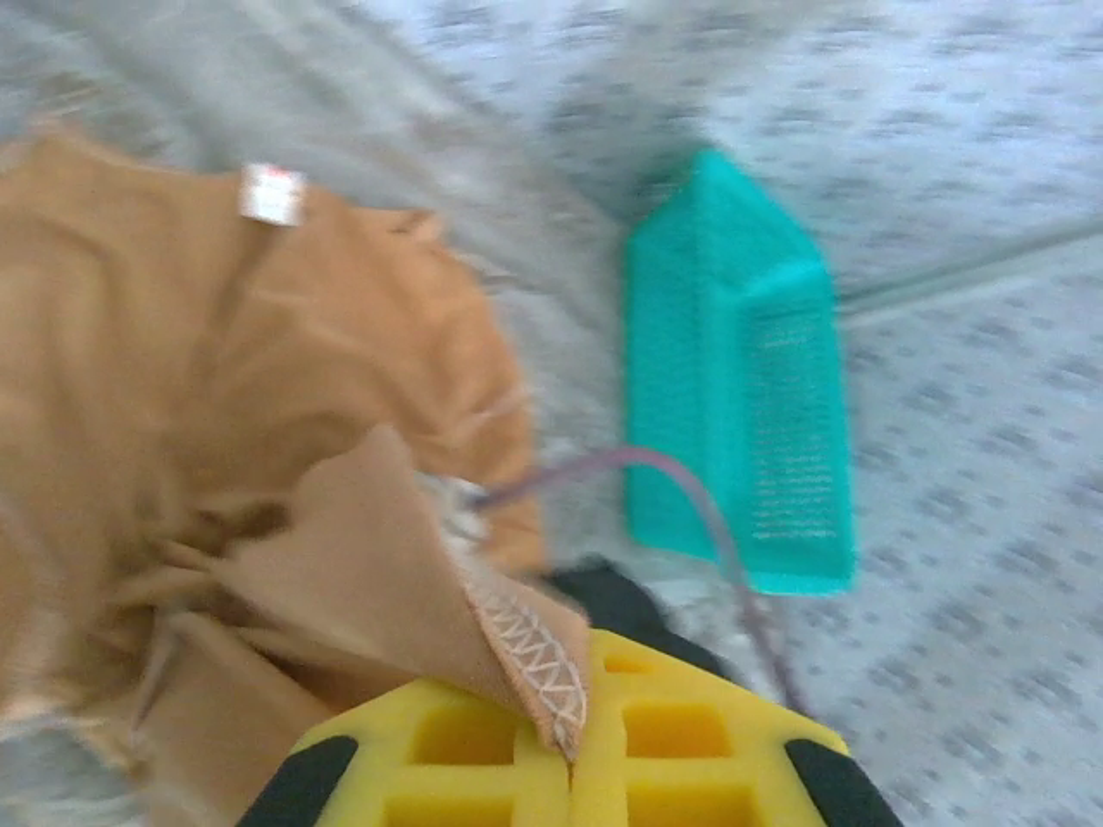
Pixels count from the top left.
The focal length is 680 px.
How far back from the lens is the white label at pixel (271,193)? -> Somewhere near 351 millimetres.
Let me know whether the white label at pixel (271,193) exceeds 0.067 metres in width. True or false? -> False
